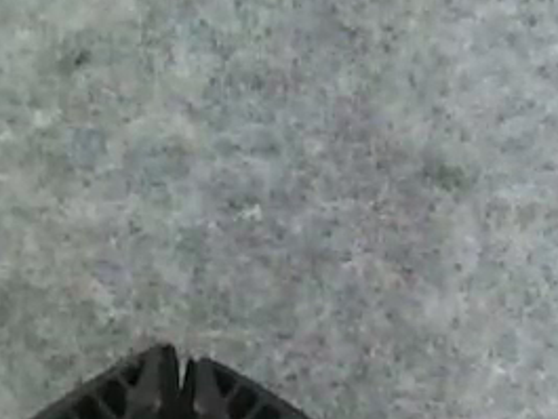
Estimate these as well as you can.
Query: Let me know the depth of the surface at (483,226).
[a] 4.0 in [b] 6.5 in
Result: [b] 6.5 in
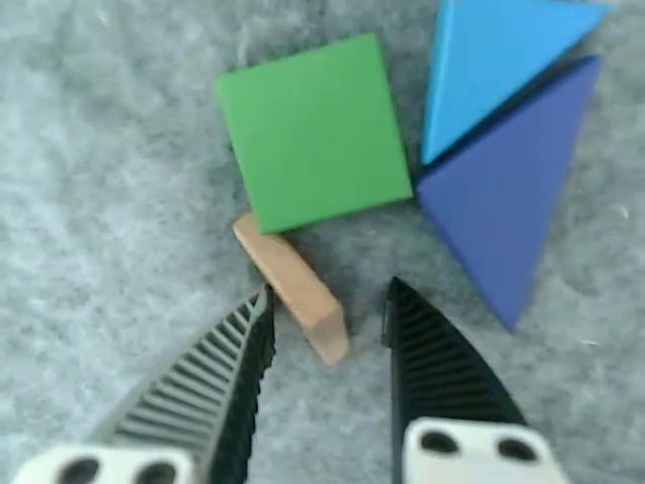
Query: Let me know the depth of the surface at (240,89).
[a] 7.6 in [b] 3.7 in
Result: [b] 3.7 in
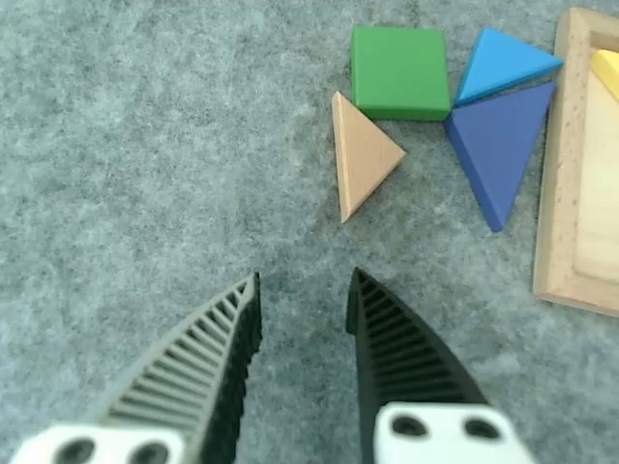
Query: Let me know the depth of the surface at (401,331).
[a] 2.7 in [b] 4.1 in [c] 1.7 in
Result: [b] 4.1 in
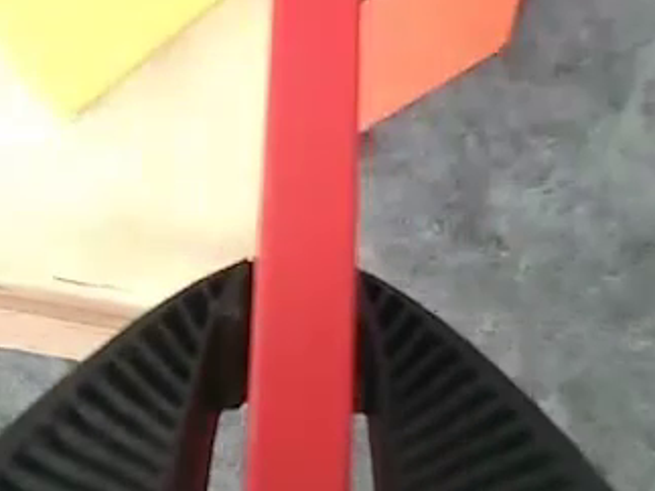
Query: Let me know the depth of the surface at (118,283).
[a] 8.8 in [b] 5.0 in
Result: [a] 8.8 in
